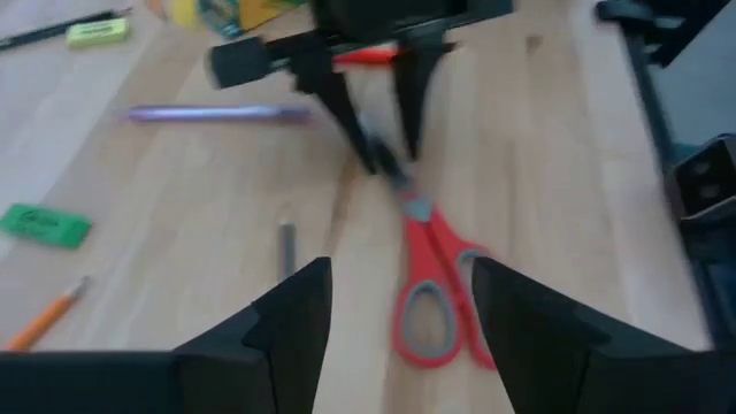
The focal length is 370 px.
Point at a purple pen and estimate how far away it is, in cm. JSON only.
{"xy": [173, 113], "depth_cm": 27.7}
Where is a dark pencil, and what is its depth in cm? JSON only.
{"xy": [54, 30], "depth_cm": 31.9}
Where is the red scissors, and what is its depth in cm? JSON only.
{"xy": [441, 251], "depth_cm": 22.8}
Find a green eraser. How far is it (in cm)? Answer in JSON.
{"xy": [54, 228], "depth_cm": 22.4}
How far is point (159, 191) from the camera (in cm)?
24.8
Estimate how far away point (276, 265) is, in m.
0.227
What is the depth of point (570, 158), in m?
0.281
